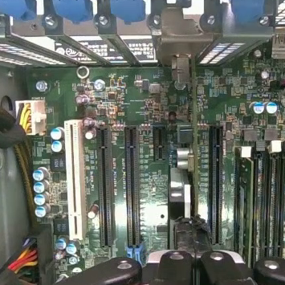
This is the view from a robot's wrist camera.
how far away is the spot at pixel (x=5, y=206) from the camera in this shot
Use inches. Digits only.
8.6
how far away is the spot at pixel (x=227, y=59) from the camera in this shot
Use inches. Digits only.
7.8
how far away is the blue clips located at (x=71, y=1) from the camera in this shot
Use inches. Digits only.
4.2
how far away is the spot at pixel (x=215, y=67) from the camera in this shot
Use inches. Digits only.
8.8
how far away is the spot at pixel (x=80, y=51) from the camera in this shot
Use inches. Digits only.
6.7
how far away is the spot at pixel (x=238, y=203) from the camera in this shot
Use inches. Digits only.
9.2
